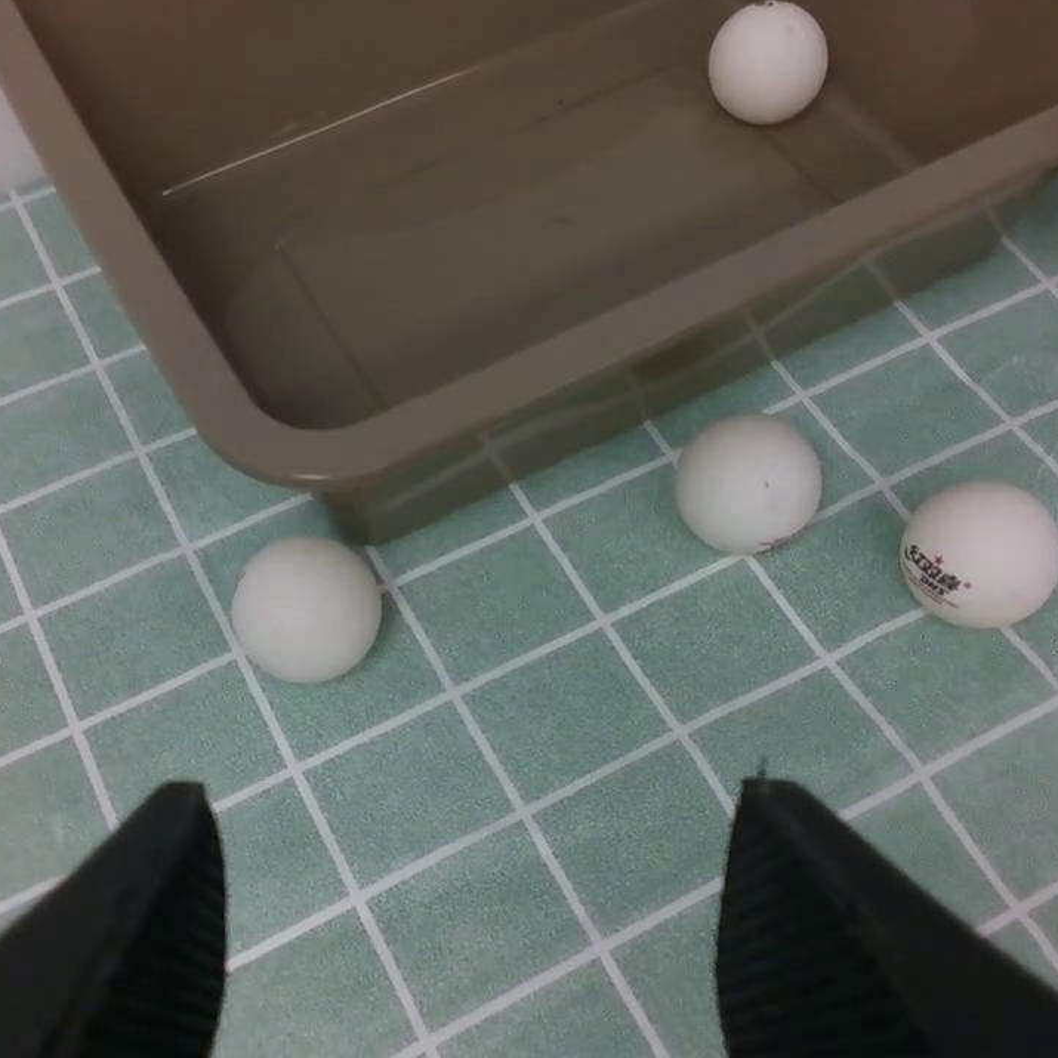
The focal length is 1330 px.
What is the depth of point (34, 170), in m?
0.470
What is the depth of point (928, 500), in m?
0.365
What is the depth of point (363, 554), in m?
0.388
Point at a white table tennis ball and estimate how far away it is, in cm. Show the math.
Position in the image: (984, 534)
Edge pixels: (981, 483), (981, 628)
Apparent size = 628 - 483 = 145 px
Physical size ~ 3.8 cm
Depth = focal length * physical size / apparent size = 1330 * 3.8 / 145 = 34.9 cm
